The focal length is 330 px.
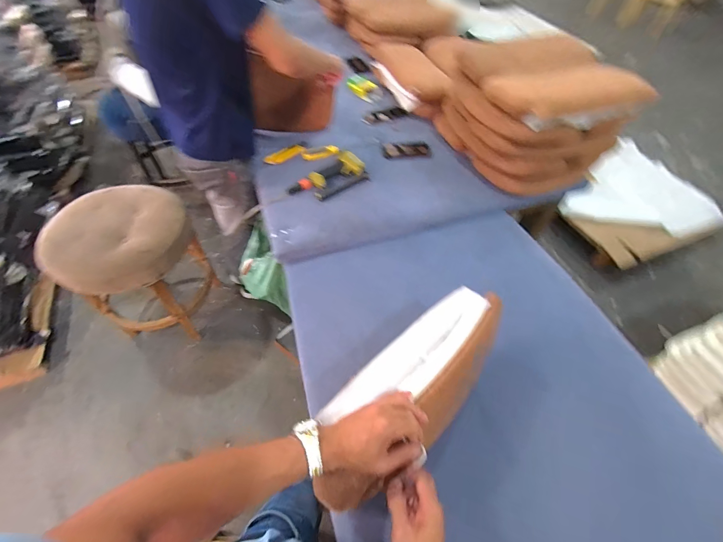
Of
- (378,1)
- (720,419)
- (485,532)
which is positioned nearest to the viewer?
(485,532)

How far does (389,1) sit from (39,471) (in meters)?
2.472

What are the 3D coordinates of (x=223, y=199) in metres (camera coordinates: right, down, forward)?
(-0.432, -0.225, 1.022)

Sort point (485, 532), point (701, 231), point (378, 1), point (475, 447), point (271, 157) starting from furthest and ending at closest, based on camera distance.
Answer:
1. point (701, 231)
2. point (378, 1)
3. point (271, 157)
4. point (475, 447)
5. point (485, 532)

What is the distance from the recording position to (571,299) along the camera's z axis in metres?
0.799

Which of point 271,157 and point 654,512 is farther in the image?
point 271,157

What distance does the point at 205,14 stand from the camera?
2.114 ft

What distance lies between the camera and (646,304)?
1704mm

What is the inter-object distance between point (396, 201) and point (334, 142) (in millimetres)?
359

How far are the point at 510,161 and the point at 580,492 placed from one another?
805 mm

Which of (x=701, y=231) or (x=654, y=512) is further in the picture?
(x=701, y=231)

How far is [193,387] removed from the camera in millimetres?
1402

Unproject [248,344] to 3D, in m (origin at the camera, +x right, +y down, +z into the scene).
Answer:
(-0.517, 0.336, 1.485)

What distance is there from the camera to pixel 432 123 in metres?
1.208

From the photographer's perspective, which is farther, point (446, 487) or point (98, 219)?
point (98, 219)

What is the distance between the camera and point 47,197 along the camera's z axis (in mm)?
1677

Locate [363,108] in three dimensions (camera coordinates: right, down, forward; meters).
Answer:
(0.009, -0.650, 1.306)

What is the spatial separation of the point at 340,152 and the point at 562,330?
2.673ft

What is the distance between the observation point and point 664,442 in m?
0.656

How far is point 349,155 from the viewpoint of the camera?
106.0 centimetres

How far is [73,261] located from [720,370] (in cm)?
226.8

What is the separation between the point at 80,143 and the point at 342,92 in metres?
1.868

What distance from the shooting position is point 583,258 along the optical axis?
6.399 feet
